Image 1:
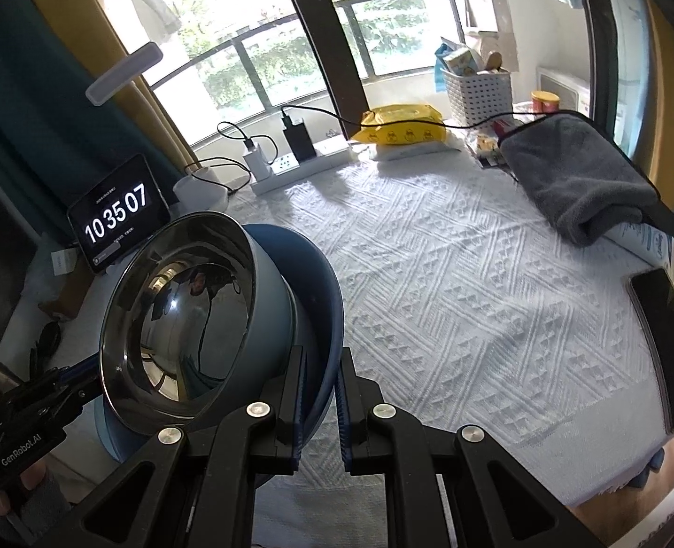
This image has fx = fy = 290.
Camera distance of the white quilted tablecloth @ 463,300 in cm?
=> About 24.8 centimeters.
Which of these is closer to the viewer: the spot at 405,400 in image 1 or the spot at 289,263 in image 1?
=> The spot at 289,263 in image 1.
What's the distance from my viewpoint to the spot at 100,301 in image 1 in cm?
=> About 44.5 centimeters.
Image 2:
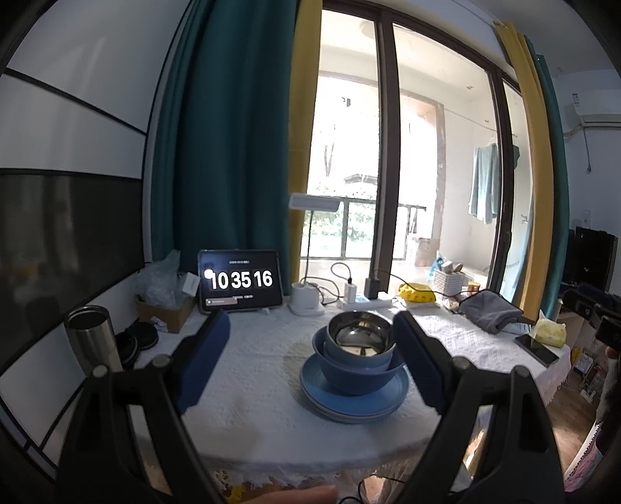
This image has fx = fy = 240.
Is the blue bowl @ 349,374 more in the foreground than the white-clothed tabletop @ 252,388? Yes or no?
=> Yes.
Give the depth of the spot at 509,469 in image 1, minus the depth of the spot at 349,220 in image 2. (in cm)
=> -234.4 centimeters.
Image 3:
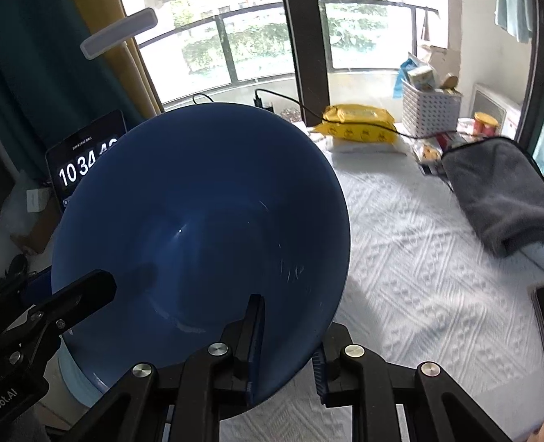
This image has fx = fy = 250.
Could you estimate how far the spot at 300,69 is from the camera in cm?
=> About 50.7 centimeters.
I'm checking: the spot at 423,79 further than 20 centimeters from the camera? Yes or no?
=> Yes.
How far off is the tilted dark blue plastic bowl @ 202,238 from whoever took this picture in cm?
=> About 17.3 centimeters.
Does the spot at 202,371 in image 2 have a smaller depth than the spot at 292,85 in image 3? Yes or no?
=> Yes.
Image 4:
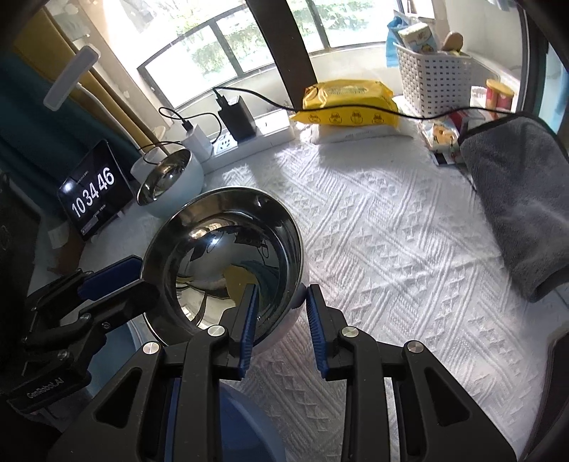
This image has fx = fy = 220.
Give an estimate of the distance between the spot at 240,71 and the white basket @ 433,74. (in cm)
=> About 181.5 centimeters.
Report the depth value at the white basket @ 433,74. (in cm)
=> About 17.5 centimeters.
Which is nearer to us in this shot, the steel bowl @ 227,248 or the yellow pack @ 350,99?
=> The steel bowl.
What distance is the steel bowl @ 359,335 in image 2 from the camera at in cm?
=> About 37.5 centimeters.
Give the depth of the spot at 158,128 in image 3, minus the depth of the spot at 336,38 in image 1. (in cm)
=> -29.0 centimeters.
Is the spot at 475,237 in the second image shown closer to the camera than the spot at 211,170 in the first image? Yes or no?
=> No.
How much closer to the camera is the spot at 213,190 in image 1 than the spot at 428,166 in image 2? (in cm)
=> 177.0 centimeters.
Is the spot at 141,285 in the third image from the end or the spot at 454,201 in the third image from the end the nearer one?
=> The spot at 141,285 in the third image from the end.
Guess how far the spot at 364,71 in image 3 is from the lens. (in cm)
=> About 168.7 centimeters.
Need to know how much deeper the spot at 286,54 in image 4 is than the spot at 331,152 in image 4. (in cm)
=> About 4.5 centimeters.
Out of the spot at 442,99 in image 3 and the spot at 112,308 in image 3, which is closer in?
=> The spot at 112,308 in image 3.
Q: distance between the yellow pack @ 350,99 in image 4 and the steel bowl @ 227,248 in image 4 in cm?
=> About 23.7 centimeters.
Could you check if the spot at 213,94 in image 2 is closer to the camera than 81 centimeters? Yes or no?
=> Yes.
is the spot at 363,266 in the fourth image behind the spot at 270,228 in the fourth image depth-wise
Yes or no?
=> Yes.
